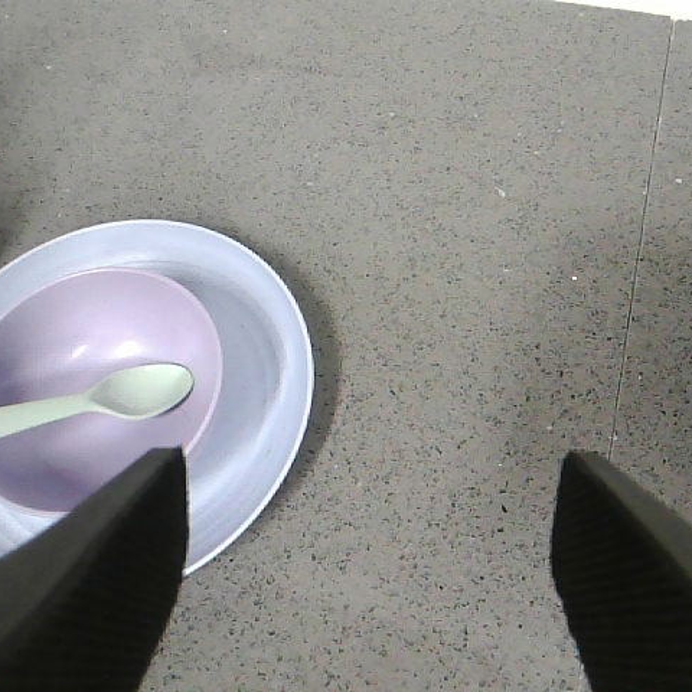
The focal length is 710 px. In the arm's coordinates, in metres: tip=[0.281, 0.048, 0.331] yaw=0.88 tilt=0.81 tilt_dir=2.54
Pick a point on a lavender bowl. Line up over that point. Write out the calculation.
Lavender bowl: at (94, 323)
Going straight down, the gripper lands at: (413, 603)
Gap right in the image ≈ -0.179 m
Gap up in the image ≈ 0.148 m
Image right, in the arm's axes = (cos(yaw), sin(yaw)) = (cos(0.88), sin(0.88)) = (0.637, 0.771)
Image up, in the arm's axes = (-sin(yaw), cos(yaw)) = (-0.771, 0.637)
Move = gap right · image right + gap up · image up = -0.179 · (0.637, 0.771) + 0.148 · (-0.771, 0.637) = (-0.228, -0.044) m
Goal = tip + move = (0.281, 0.048) + (-0.228, -0.044) = (0.053, 0.004) m
Length of the move = √((-0.228)² + (-0.044)²) = 0.232 m
Lined up to begin with (within 0.02 m)? 0.232 ≥ 0.02, so no
